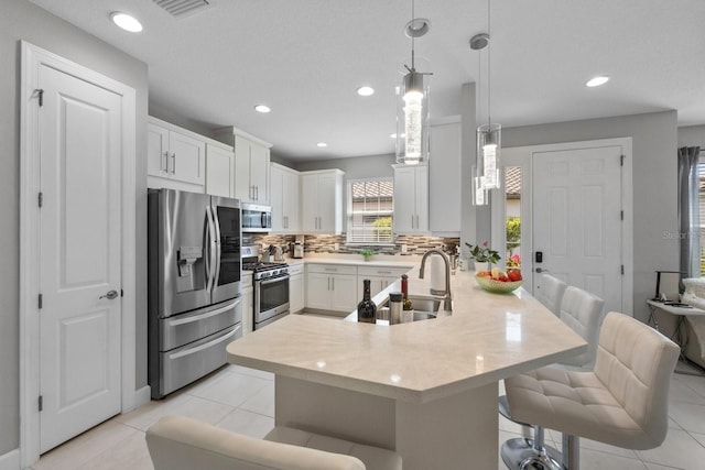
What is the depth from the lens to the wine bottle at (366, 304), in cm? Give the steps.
Opposite edges: (366, 278), (366, 322)
Actual size parallel to the image plane ≈ 22.2 cm
Size in pixels = 322 − 278 = 44 px
Focal length ≈ 300 px
Depth = focal length × actual size / size in pixels = 300 × 22.2 / 44 = 151.4 cm
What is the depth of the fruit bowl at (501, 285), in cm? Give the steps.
Opposite edges: (475, 280), (522, 284)
Actual size parallel to the image plane ≈ 31.4 cm
Size in pixels = √((522 − 475)² + (284 − 280)²) = 47 px
Depth = focal length × actual size / size in pixels = 300 × 31.4 / 47 = 200.4 cm
